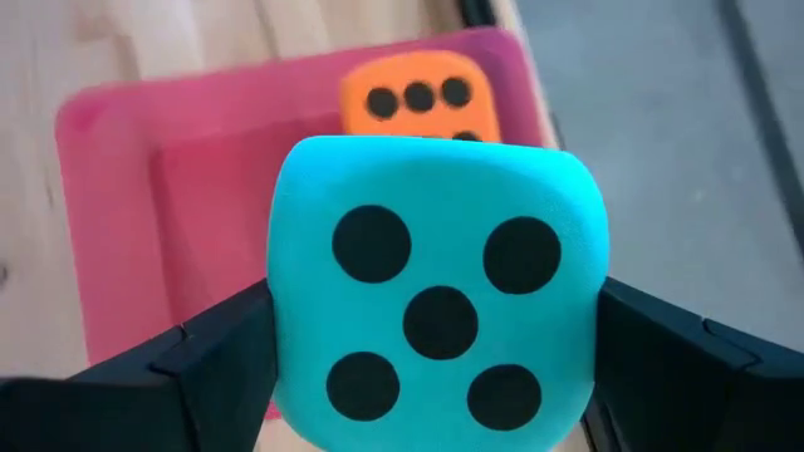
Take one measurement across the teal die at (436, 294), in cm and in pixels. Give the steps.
Actual size ≈ 7.1 cm
Endpoints: (273, 294), (597, 294)
Size in the image = 597 - 273 = 324 px
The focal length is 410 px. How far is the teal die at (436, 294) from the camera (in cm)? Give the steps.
Depth = focal length · actual size / size in the image = 410 · 7.1 / 324 = 9.0 cm
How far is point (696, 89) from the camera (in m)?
1.167
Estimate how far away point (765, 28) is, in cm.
120.1
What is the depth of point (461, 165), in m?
0.085
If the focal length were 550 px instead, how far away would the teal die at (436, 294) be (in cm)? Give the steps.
Depth = focal length · actual size / size in the image = 550 · 7.1 / 324 = 12.1 cm
